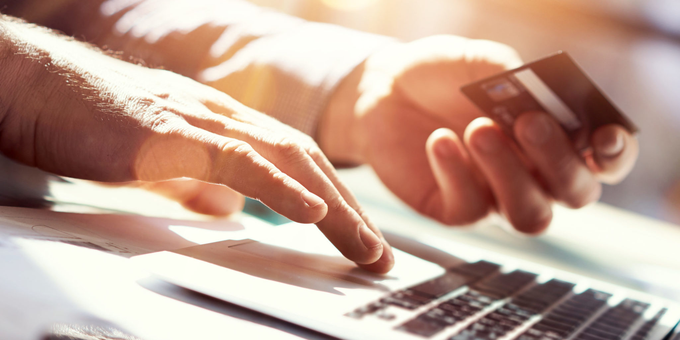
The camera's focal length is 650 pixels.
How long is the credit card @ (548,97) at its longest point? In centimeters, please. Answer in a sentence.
The estimated length of the credit card @ (548,97) is 8.6 cm.
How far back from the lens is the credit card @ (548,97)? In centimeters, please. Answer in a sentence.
The distance between the camera and the credit card @ (548,97) comes out to 30.9 cm.
